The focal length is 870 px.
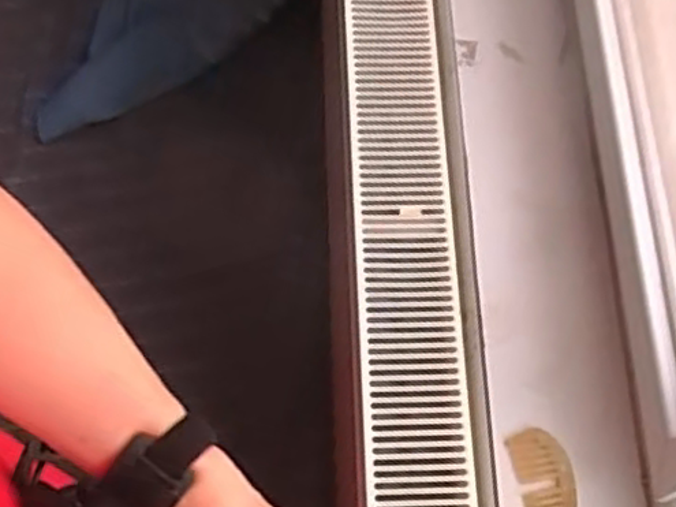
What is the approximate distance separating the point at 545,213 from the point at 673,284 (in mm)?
173

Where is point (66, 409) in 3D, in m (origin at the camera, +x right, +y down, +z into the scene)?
(-0.123, 0.071, 0.395)

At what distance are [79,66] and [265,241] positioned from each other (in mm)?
419

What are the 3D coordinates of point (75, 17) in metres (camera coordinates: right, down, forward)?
(-0.447, -0.400, 1.532)

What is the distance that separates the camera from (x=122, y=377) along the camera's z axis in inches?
15.85

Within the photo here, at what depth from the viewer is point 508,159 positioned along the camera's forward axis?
0.890 m

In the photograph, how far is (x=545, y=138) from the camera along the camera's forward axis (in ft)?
2.826

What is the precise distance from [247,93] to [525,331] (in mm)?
809

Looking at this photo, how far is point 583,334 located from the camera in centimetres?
76.9

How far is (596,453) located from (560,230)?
0.220 metres

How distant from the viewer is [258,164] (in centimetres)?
143.8

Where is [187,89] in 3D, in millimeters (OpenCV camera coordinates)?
(-245, -266, 1455)

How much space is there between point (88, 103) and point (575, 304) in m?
0.951

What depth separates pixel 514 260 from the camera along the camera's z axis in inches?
33.69

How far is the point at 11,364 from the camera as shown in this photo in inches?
15.44

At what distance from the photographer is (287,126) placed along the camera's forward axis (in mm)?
1447

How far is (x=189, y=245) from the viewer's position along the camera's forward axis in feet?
4.646

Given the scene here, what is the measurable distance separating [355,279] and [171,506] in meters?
0.436
